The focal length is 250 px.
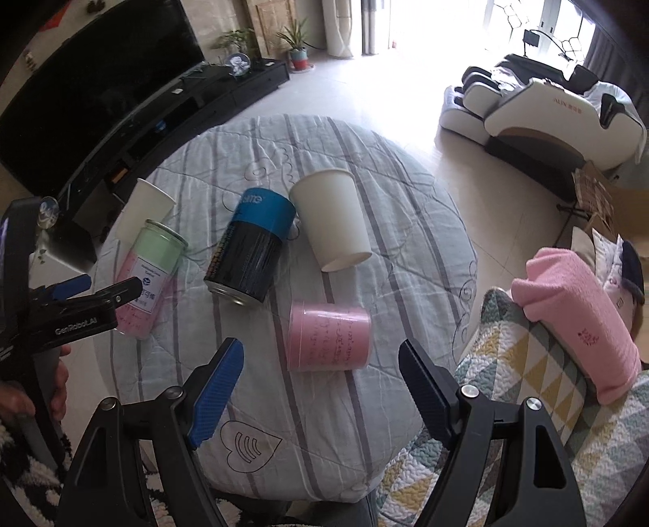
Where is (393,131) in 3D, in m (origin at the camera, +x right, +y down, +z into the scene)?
(0.452, -0.906, 1.304)

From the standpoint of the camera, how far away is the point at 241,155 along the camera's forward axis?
345 millimetres

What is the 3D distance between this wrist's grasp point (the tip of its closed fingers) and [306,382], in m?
0.124

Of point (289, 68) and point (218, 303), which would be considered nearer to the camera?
point (218, 303)

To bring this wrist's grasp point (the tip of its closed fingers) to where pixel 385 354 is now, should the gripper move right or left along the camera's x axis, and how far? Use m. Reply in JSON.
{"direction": "right", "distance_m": 0.065}

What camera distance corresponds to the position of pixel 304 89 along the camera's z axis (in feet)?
5.093

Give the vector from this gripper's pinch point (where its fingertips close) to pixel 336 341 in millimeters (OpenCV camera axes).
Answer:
(12, 14, 63)

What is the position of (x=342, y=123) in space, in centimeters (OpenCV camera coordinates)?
(3.6, -25.1, 35.0)

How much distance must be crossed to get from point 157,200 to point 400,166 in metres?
0.337

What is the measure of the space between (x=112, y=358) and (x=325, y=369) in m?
0.311

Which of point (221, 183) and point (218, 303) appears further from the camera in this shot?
point (221, 183)

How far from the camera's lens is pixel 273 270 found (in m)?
0.251

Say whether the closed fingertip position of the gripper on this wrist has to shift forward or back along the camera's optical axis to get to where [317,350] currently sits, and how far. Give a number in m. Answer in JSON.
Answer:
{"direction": "forward", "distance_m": 0.062}

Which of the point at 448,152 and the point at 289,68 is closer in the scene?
the point at 448,152

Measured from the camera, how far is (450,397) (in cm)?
7.1

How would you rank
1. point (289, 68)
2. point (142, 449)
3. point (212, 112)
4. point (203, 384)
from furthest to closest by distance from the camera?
1. point (289, 68)
2. point (212, 112)
3. point (142, 449)
4. point (203, 384)

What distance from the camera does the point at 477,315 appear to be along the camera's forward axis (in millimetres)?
921

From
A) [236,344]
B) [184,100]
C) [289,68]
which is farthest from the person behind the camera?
[289,68]

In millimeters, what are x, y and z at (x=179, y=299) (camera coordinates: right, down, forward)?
(-175, 26, 275)

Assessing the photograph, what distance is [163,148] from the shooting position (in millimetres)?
1213

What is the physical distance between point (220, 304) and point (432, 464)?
0.638 metres

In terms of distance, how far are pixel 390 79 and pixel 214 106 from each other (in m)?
1.424

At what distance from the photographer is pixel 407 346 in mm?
105

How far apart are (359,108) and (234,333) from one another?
67.54 inches

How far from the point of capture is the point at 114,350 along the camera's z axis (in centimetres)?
25.8

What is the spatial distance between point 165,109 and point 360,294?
166.1 cm

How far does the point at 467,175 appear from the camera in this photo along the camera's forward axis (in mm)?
1159
